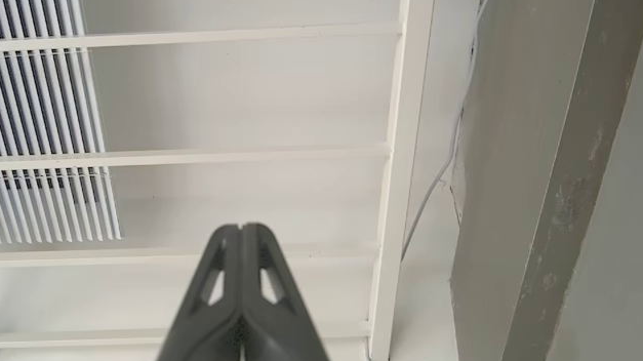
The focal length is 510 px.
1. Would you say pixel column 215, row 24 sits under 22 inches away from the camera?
nope
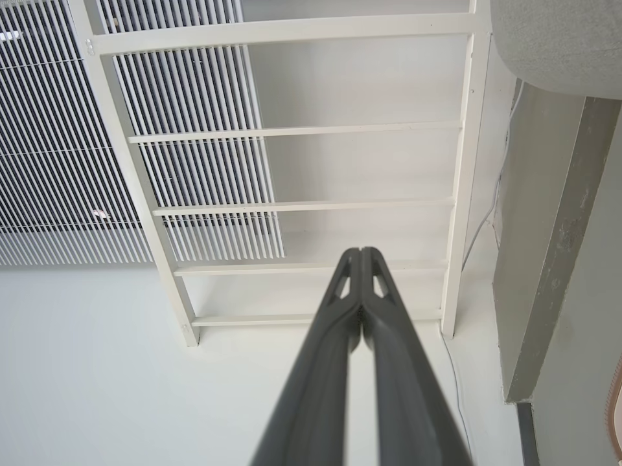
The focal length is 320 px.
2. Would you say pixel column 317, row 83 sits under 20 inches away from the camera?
nope
